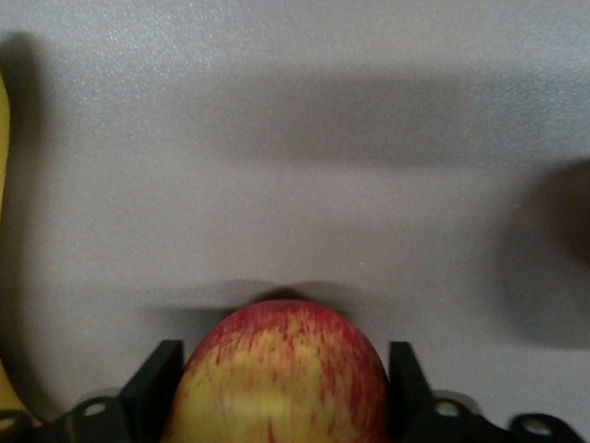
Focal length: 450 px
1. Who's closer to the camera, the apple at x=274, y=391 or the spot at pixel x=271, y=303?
That would be the apple at x=274, y=391.
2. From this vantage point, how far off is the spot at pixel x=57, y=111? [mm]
I'd estimate 152 millimetres.
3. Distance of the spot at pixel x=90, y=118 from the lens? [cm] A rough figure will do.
Roughly 15 centimetres from the viewpoint.
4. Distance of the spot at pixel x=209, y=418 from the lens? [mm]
Maybe 115 millimetres.
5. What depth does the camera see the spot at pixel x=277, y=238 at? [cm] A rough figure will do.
I'd estimate 16 centimetres.
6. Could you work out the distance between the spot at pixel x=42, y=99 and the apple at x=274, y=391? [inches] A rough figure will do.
Around 5 inches, point to point.
